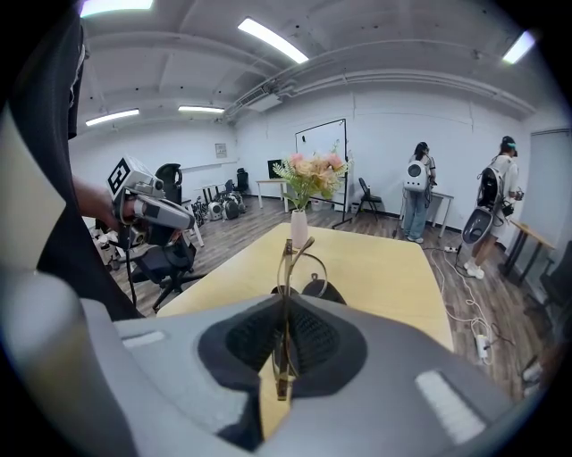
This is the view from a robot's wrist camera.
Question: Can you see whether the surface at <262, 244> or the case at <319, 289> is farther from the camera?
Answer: The surface at <262, 244>.

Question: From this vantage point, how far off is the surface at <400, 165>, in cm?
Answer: 206.0 cm.

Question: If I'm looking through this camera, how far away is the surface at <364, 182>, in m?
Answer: 2.507 m.

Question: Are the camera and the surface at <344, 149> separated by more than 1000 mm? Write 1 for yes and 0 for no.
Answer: 1

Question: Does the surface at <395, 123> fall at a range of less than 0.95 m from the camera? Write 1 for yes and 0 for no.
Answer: 0

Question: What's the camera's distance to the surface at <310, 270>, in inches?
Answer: 14.1 in.

